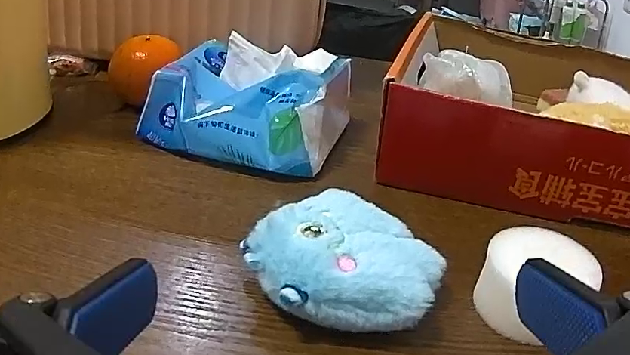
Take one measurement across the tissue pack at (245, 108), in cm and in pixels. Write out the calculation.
Physical size ~ 8.5 cm
Edges: (233, 166), (259, 46)
Size in the image = sqrt((259 - 233)**2 + (166 - 46)**2) = 123 px
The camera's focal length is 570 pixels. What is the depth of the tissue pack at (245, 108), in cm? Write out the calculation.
Depth = focal length * physical size / size in the image = 570 * 8.5 / 123 = 39.4 cm
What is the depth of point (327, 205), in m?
0.277
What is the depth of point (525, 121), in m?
0.326
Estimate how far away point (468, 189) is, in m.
0.356
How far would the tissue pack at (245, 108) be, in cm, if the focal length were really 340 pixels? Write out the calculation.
Depth = focal length * physical size / size in the image = 340 * 8.5 / 123 = 23.5 cm
